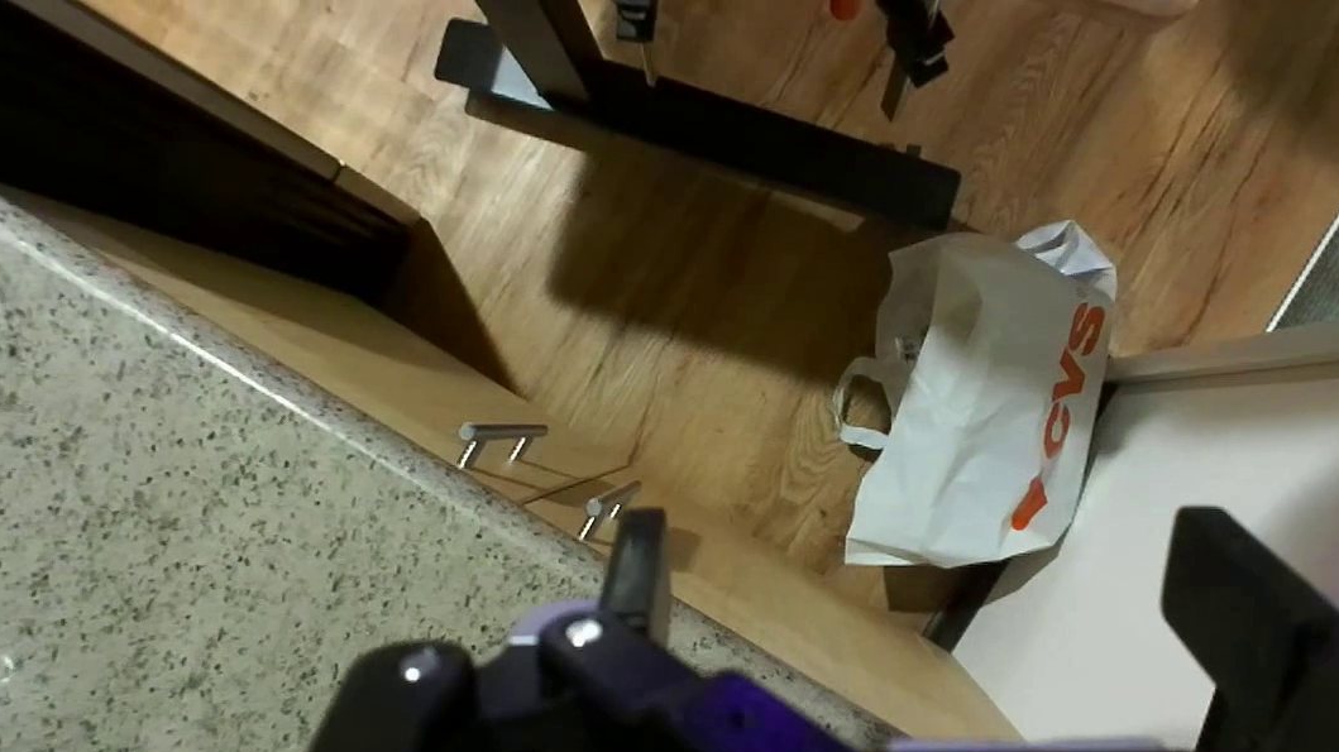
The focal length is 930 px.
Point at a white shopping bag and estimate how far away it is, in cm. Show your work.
Position in the image: (980, 429)
Endpoints: (970, 564), (977, 233)
Size in pixels = √((977 − 970)² + (564 − 233)²) = 331 px
Physical size ≈ 34.3 cm
Distance from the camera = focal length × physical size / size in pixels = 930 × 34.3 / 331 = 96.4 cm
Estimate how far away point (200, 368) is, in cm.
39.5
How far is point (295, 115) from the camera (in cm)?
119.5
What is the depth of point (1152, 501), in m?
0.881
